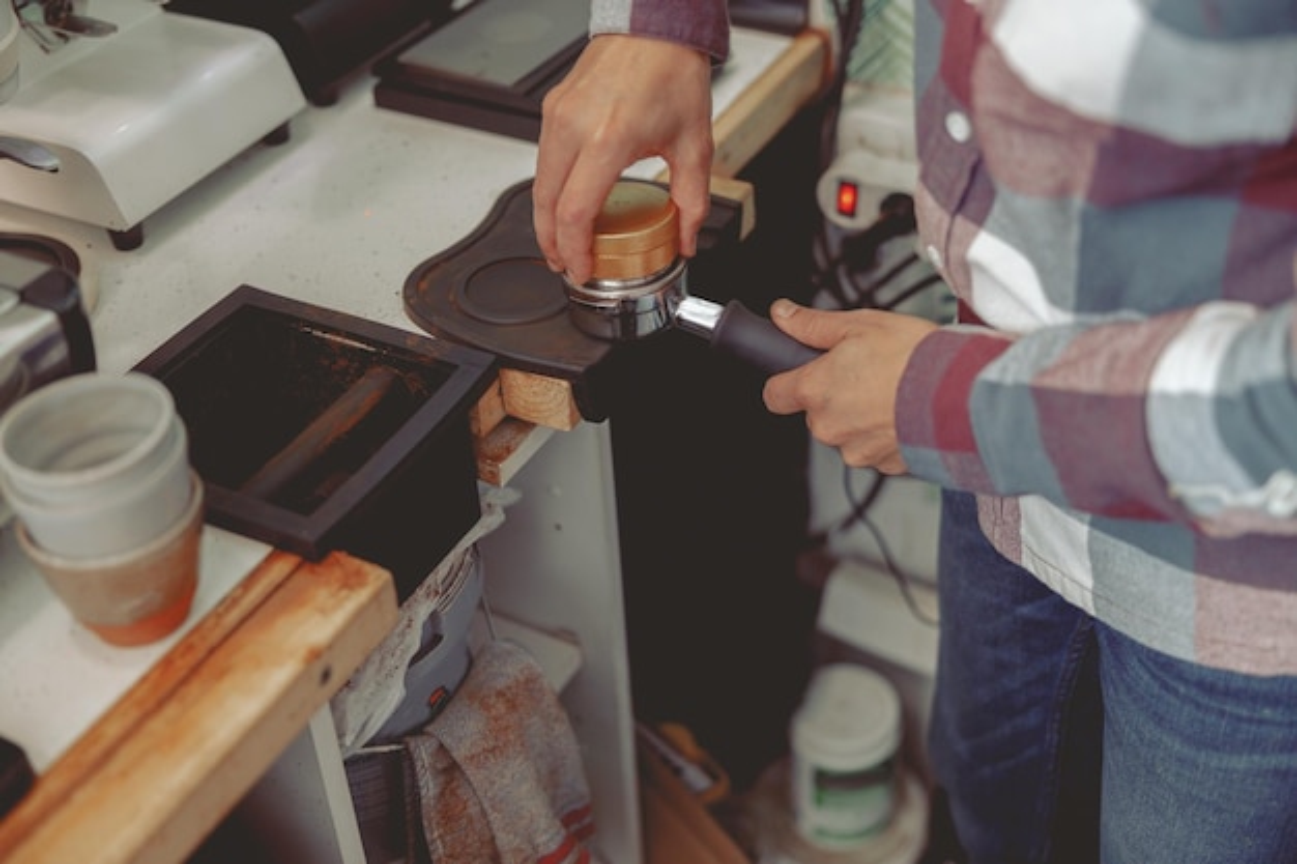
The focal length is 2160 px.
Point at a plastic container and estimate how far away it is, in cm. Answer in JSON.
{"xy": [844, 757], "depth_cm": 188.1}
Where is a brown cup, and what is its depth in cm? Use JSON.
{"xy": [131, 581], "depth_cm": 111.8}
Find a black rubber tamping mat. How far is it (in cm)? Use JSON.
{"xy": [529, 301], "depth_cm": 135.3}
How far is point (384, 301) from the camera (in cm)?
136.7
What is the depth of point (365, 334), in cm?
131.2
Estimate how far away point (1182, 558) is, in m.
1.222
